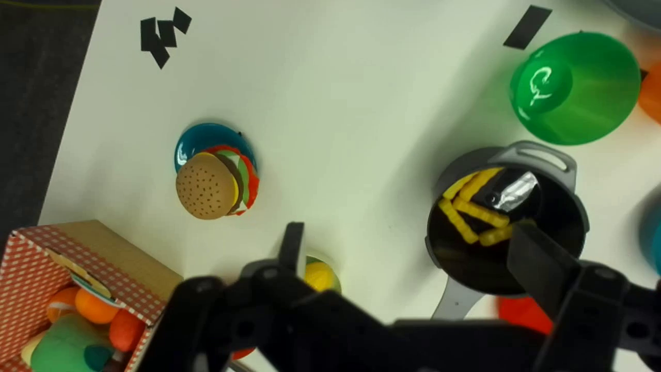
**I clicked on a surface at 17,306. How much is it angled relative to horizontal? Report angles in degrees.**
around 74°

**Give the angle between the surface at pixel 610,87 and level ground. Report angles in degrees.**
around 79°

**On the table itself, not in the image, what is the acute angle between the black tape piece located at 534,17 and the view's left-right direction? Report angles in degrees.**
around 60°

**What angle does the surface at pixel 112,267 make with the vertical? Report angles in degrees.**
around 14°

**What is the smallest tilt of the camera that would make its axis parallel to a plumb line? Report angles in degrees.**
around 22°

